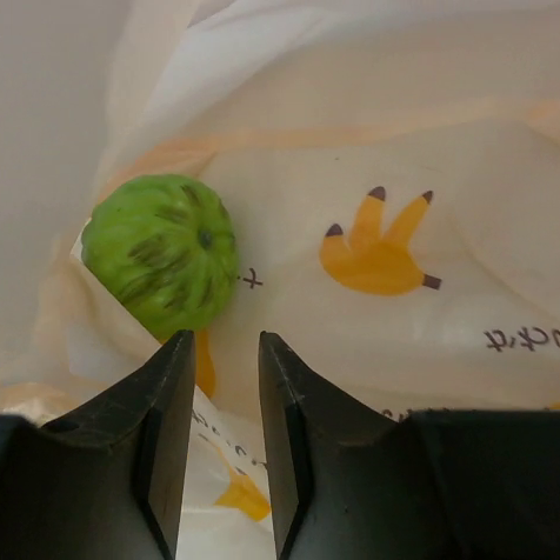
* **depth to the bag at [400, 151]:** 21.0 centimetres
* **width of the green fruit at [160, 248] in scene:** 6.8 centimetres
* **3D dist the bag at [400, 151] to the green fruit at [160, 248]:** 11.8 centimetres
